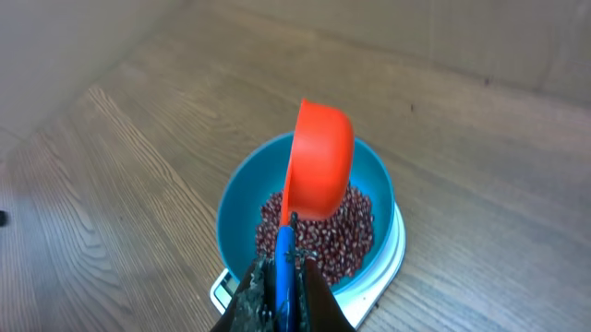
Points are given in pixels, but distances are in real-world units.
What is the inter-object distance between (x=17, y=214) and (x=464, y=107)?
2.702 feet

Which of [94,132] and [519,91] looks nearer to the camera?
[519,91]

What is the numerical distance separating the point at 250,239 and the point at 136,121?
45.9cm

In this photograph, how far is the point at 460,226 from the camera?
1.020 feet

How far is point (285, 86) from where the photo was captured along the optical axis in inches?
20.68

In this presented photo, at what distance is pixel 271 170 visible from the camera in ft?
1.113

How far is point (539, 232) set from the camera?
284 millimetres

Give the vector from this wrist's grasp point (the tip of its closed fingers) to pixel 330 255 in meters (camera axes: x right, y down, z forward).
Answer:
(0.036, 0.053, 0.193)

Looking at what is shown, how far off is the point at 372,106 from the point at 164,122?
0.401 metres

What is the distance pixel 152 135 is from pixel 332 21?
0.399 metres

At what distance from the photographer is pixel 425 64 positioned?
0.444 meters

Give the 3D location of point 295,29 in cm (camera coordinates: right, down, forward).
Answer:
(0.4, -27.6, 61.2)

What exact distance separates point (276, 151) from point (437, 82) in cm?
26.0

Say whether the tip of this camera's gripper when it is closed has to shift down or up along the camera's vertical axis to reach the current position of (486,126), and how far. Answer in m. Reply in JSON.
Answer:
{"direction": "up", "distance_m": 0.081}

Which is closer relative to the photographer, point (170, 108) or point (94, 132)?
point (170, 108)

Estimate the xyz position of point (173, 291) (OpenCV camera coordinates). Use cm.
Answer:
(-15.5, 16.4, 38.4)

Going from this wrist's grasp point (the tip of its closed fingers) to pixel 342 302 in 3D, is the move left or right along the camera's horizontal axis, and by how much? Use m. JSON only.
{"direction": "right", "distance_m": 0.047}

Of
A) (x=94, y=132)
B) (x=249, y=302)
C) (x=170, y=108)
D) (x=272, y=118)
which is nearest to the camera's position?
(x=249, y=302)

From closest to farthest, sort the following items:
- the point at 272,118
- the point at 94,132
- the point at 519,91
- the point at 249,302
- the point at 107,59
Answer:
the point at 249,302, the point at 519,91, the point at 272,118, the point at 94,132, the point at 107,59

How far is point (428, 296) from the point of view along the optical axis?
0.288 meters

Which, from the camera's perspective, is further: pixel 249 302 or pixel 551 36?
pixel 551 36

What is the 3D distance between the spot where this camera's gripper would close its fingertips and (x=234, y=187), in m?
0.227

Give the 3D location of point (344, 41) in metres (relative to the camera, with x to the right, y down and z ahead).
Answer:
(0.092, -0.220, 0.535)

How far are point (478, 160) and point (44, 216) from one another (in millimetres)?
726

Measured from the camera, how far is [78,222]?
52.0 centimetres

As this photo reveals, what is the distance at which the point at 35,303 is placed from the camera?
0.455 metres

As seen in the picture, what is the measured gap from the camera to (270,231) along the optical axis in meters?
0.319
